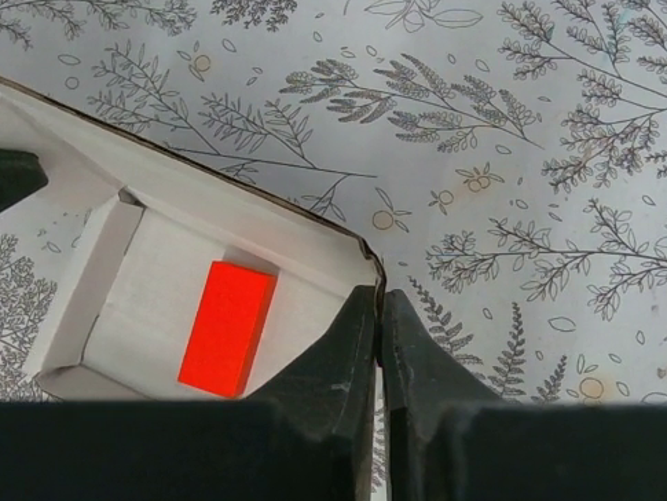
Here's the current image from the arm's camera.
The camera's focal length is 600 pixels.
depth reading for the spot at (616, 197) ... 23.0 cm
the spot at (381, 310)/the spot at (151, 120) farther from lens ... the spot at (151, 120)
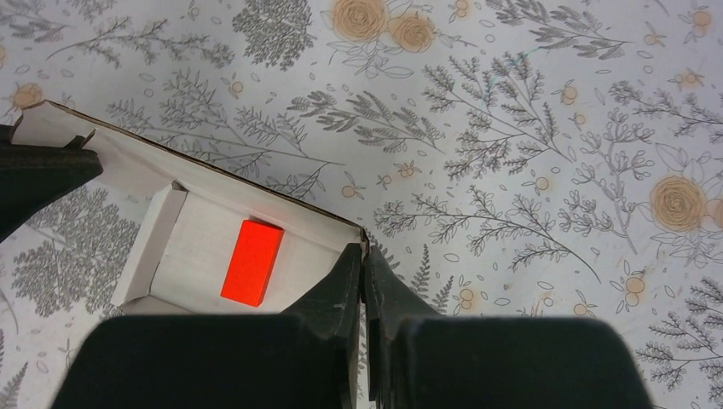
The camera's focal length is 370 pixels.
depth reading for the spot at (653, 391) ... 24.6 cm
